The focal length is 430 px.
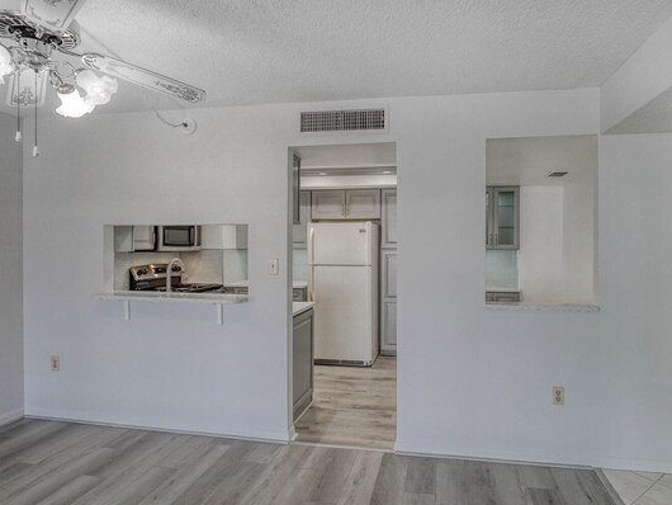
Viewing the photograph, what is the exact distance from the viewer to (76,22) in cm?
193

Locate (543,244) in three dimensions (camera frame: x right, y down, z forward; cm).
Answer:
(236, -9, 474)

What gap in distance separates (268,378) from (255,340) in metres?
0.28

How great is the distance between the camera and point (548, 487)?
92.5 inches

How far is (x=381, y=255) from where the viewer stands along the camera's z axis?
17.2 feet

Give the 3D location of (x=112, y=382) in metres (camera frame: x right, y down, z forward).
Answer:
(-1.67, 0.98, 3.35)

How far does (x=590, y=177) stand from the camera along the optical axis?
3.79m

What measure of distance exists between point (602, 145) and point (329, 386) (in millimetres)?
3093

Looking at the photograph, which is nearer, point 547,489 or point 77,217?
point 547,489

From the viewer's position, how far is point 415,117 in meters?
2.78

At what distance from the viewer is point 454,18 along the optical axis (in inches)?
70.8

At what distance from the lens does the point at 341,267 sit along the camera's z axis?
4.87 meters

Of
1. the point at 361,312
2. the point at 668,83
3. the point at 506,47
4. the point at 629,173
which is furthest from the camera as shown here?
the point at 361,312

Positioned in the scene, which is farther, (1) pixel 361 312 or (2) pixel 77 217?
(1) pixel 361 312

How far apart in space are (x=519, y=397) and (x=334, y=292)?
258 centimetres

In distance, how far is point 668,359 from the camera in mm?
2457

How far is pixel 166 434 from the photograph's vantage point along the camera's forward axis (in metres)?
3.17

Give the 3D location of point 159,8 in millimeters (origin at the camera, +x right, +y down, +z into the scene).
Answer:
(-720, -1000, 1809)

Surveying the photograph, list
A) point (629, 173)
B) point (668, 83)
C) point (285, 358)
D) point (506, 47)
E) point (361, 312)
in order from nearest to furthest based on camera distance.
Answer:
1. point (668, 83)
2. point (506, 47)
3. point (629, 173)
4. point (285, 358)
5. point (361, 312)

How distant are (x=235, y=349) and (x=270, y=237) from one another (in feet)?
2.73

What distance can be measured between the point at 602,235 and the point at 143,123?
3228 millimetres

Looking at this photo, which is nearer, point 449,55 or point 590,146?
point 449,55

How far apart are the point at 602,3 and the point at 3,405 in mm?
4499
